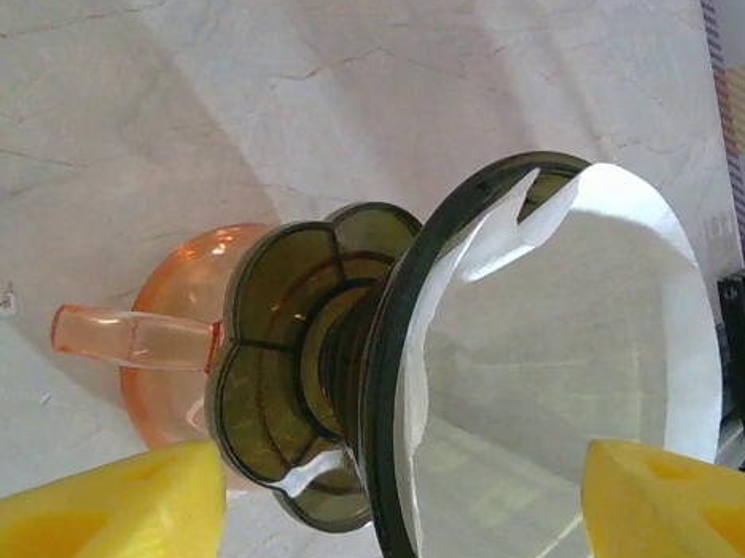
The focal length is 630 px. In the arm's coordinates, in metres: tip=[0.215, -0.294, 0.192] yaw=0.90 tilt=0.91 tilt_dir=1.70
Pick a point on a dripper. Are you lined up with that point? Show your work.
Dripper: at (296, 363)
Spot straight below the gripper: (383, 468)
Offset right in the image ≈ 0.031 m, ignoring height (the point only appears left of the landing spot because of the viewpoint)
Offset up in the image ≈ 0.012 m
Image right, in the arm's axes = (cos(yaw), sin(yaw)) = (cos(0.90), sin(0.90)) = (0.622, 0.783)
Image up, in the arm's axes = (-sin(yaw), cos(yaw)) = (-0.783, 0.622)
Move = offset right · image right + offset up · image up = 0.031 · (0.622, 0.783) + 0.012 · (-0.783, 0.622) = (0.010, 0.032) m
Target = tip + move = (0.215, -0.294) + (0.010, 0.032) = (0.225, -0.262) m
Distance to move = √(0.010² + 0.032²) = 0.034 m
Lined up (within 0.02 m)? 0.034 ≥ 0.02, so no
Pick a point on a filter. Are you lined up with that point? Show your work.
Filter: at (567, 331)
Spot straight below the gripper: (383, 468)
Offset right in the image ≈ 0.078 m
Offset up in the image ≈ 0.021 m
Image right, in the arm's axes = (cos(yaw), sin(yaw)) = (cos(0.90), sin(0.90)) = (0.622, 0.783)
Image up, in the arm's axes = (-sin(yaw), cos(yaw)) = (-0.783, 0.622)
Move = offset right · image right + offset up · image up = 0.078 · (0.622, 0.783) + 0.021 · (-0.783, 0.622) = (0.032, 0.074) m
Target = tip + move = (0.215, -0.294) + (0.032, 0.074) = (0.247, -0.220) m
Distance to move = √(0.032² + 0.074²) = 0.081 m
Lined up (within 0.02 m)? 0.081 ≥ 0.02, so no
